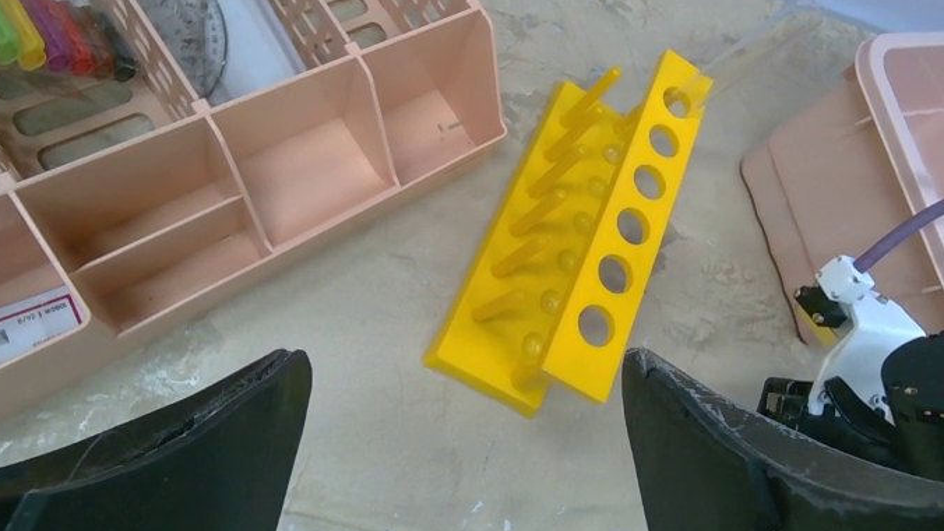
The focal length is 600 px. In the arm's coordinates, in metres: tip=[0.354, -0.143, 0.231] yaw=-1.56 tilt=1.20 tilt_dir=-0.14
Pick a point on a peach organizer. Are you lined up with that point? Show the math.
Peach organizer: at (77, 234)
Going straight down, the gripper lands at: (341, 423)
Gap right in the picture ≈ -0.140 m
Gap up in the picture ≈ 0.084 m
Picture right, in the arm's axes = (cos(yaw), sin(yaw)) = (cos(-1.56), sin(-1.56)) = (0.011, -1.000)
Picture up, in the arm's axes = (-sin(yaw), cos(yaw)) = (1.000, 0.011)
Move = gap right * picture right + gap up * picture up = -0.140 * (0.011, -1.000) + 0.084 * (1.000, 0.011) = (0.082, 0.141) m
Goal = tip + move = (0.354, -0.143) + (0.082, 0.141) = (0.436, -0.002) m
Distance to move = sqrt(0.082^2 + 0.141^2) = 0.163 m
Lined up (within 0.02 m)? 0.163 >= 0.02, so no
